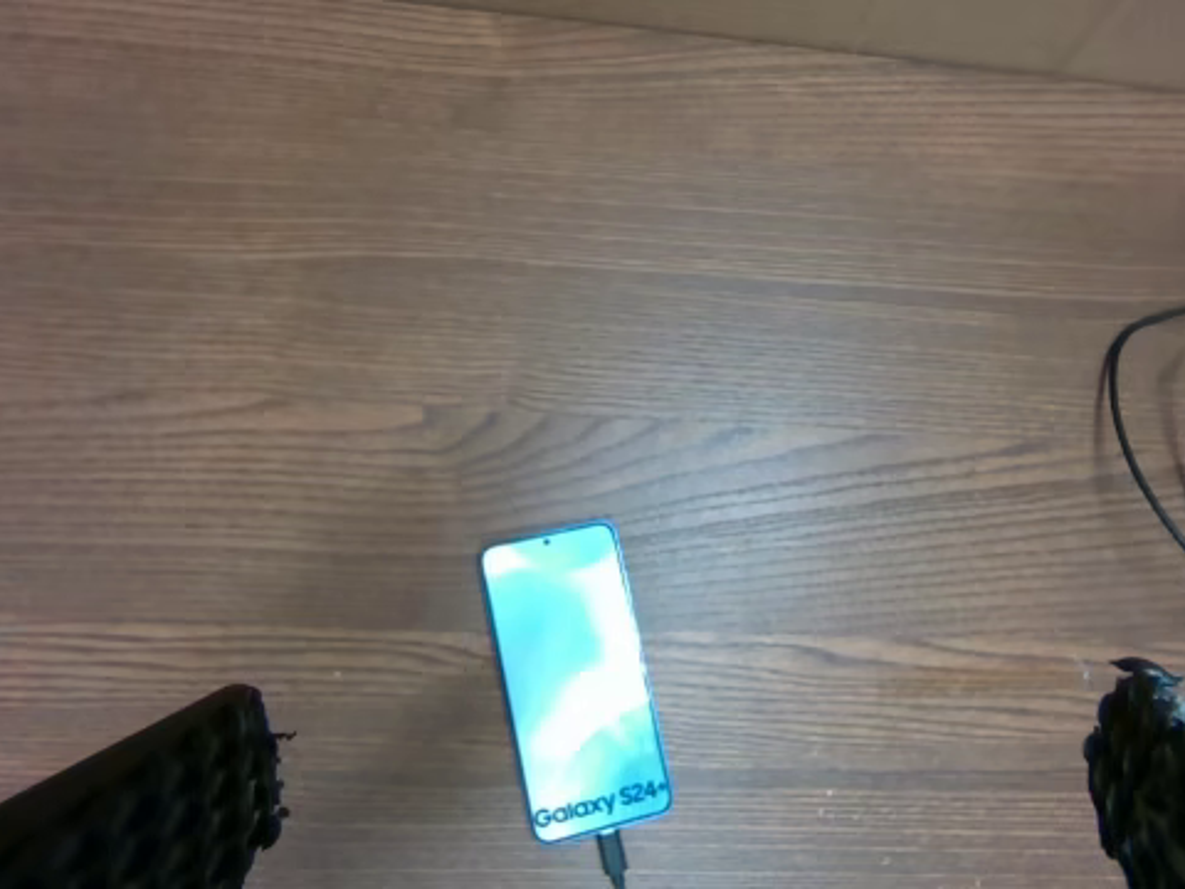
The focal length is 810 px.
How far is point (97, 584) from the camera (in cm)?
41.2
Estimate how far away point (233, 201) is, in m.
0.457
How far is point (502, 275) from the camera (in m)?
0.470
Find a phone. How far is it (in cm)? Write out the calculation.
Pixel: (556, 593)
Edge pixels: (546, 535), (605, 830)
Size in the image = sqrt((605 - 546)^2 + (830 - 535)^2) = 301 px
True size ≈ 15.6 cm
Depth = focal length * true size / size in the image = 810 * 15.6 / 301 = 42.0 cm
